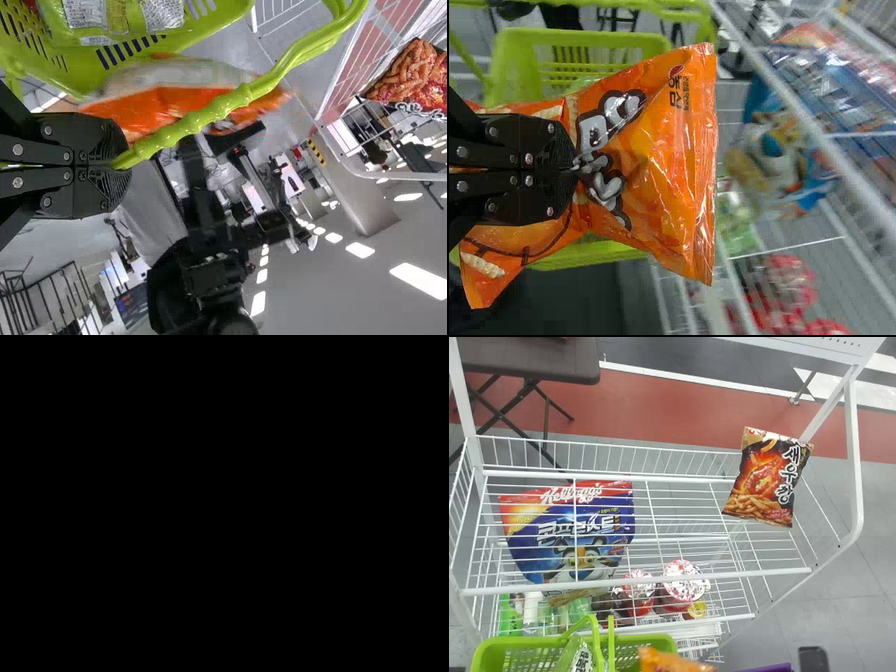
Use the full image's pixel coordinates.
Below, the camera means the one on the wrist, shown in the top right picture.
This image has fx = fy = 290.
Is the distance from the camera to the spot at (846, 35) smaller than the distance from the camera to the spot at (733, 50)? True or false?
True

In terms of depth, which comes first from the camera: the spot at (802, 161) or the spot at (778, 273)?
The spot at (802, 161)

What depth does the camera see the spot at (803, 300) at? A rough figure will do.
Approximately 499 mm

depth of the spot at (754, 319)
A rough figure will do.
Approximately 595 mm

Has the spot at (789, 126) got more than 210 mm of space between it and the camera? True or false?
True

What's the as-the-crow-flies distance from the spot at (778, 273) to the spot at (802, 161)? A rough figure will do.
Approximately 219 mm

